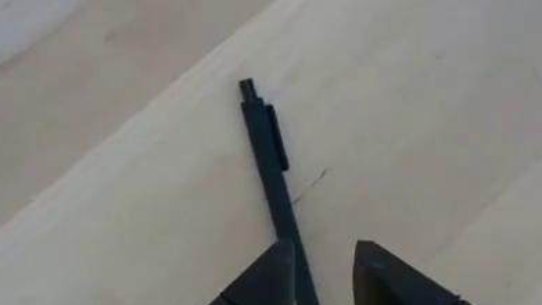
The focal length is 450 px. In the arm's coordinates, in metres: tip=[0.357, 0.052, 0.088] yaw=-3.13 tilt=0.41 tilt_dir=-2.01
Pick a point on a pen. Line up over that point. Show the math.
Pen: at (283, 204)
Where the gripper would land: (268, 235)
Offset right in the image ≈ 0.006 m
Offset up in the image ≈ 0.014 m
Image right, in the arm's axes = (cos(yaw), sin(yaw)) = (cos(-3.13), sin(-3.13)) = (-1.000, -0.012)
Image up, in the arm's axes = (-sin(yaw), cos(yaw)) = (0.012, -1.000)
Move = offset right × image right + offset up × image up = 0.006 × (-1.000, -0.012) + 0.014 × (0.012, -1.000) = (-0.006, -0.014) m
Target = tip + move = (0.357, 0.052) + (-0.006, -0.014) = (0.351, 0.038) m
Length of the move = √((-0.006)² + (-0.014)²) = 0.015 m
Lined up already (within 0.02 m)? 0.015 < 0.02, so yes
